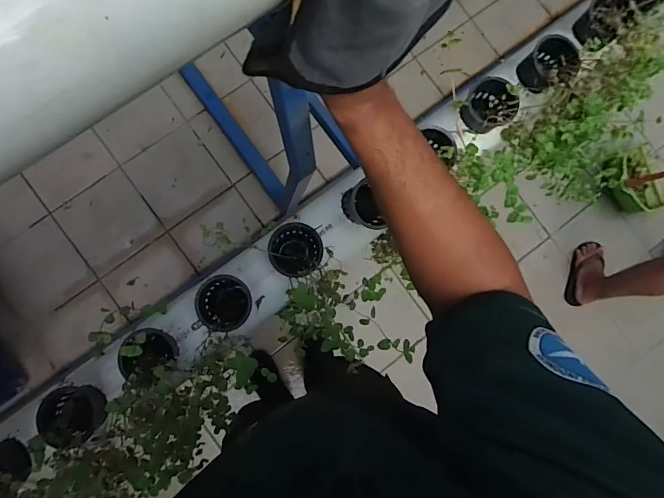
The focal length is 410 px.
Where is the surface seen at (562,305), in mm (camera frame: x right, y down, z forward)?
(888, 218, 1676)

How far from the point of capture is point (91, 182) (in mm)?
1373

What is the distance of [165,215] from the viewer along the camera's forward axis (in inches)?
56.61

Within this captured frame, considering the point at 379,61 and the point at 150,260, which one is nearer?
the point at 379,61

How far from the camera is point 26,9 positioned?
0.168 metres

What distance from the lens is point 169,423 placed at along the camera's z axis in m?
0.564

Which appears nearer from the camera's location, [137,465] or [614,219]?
[137,465]

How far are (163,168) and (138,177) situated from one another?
98 mm

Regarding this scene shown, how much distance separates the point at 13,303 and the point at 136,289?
394 millimetres

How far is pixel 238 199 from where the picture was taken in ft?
4.865

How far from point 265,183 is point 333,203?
92.0cm

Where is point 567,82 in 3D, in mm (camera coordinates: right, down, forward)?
(351, -252, 648)

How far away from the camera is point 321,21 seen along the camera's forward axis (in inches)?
9.44

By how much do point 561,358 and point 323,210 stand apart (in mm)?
409

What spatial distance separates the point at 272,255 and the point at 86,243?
1138 millimetres

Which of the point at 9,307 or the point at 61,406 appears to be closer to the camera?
the point at 61,406

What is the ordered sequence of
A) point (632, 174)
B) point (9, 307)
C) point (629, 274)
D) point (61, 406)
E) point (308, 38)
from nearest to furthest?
point (308, 38) → point (61, 406) → point (9, 307) → point (629, 274) → point (632, 174)

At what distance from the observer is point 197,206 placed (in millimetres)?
1459

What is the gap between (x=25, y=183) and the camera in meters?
1.236

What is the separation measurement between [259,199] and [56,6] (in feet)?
4.378

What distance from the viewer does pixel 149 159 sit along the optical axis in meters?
1.419

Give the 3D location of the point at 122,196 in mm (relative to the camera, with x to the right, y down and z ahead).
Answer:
(-766, -193, 1411)

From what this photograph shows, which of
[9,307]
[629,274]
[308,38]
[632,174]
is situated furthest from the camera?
[632,174]
